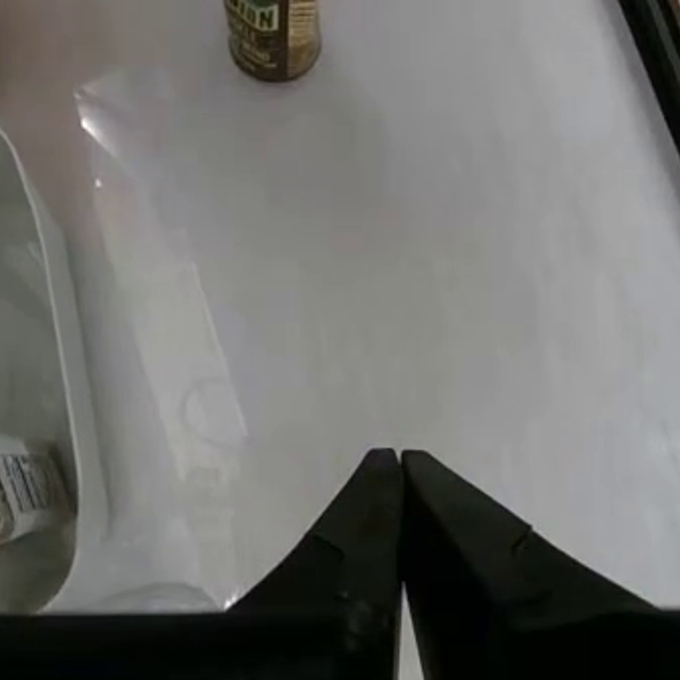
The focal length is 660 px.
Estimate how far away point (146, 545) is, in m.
0.313
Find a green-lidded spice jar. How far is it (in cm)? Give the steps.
Location: (275, 33)
Opposite edges: (231, 41), (319, 41)
Size in pixels = 319 − 231 = 88 px
True size ≈ 4.4 cm
Depth = focal length × true size ÷ size in pixels = 660 × 4.4 ÷ 88 = 33.0 cm
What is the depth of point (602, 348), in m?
0.355
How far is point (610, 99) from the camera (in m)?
0.376
